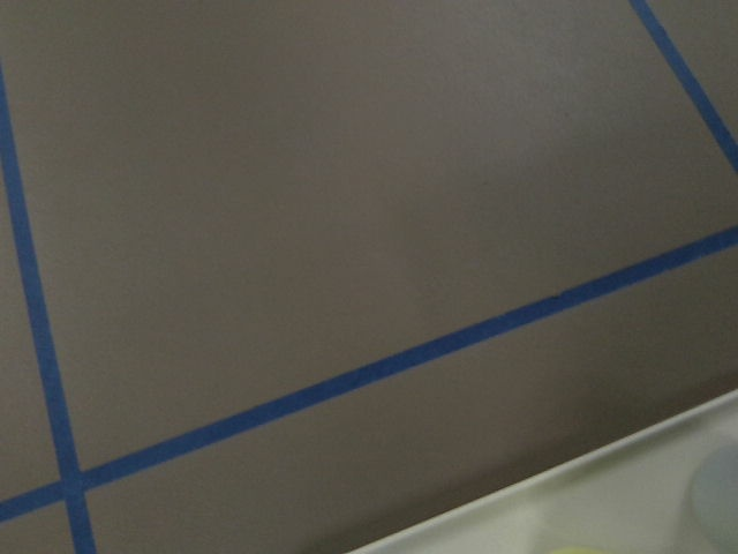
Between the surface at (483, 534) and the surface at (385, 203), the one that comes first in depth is the surface at (483, 534).
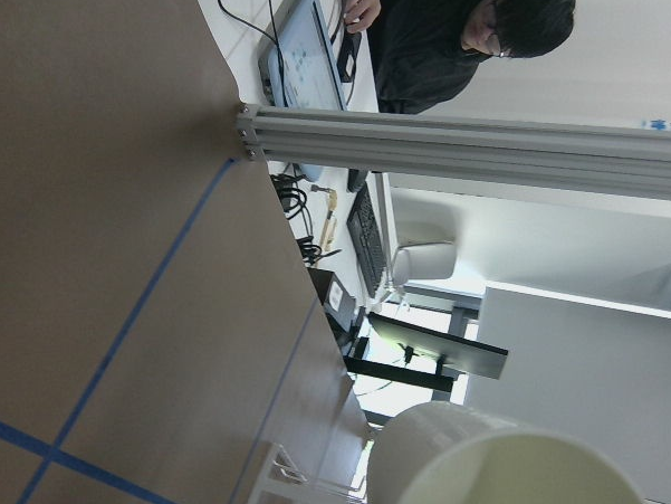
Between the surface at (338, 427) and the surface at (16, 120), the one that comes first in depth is the surface at (16, 120).
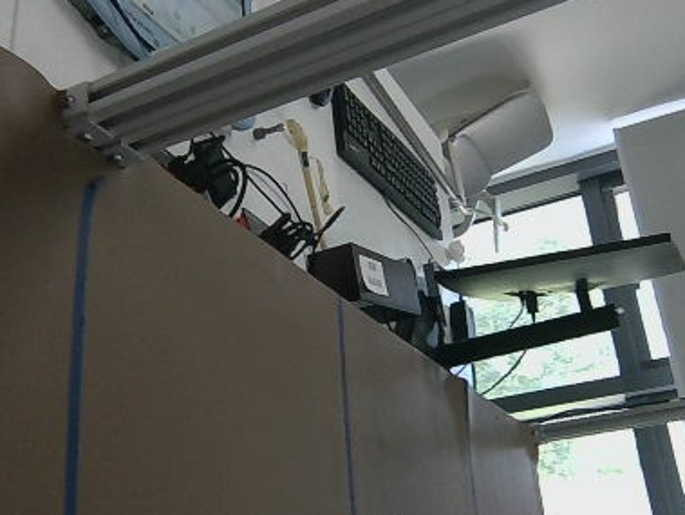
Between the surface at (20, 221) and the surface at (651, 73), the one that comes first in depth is the surface at (20, 221).
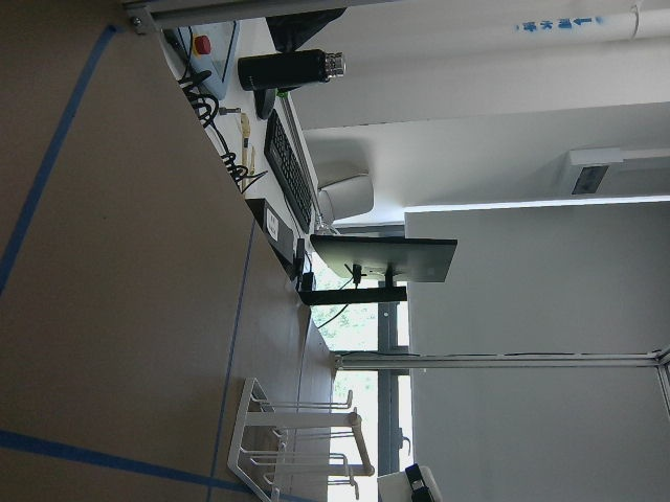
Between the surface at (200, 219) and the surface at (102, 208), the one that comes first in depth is the surface at (102, 208).
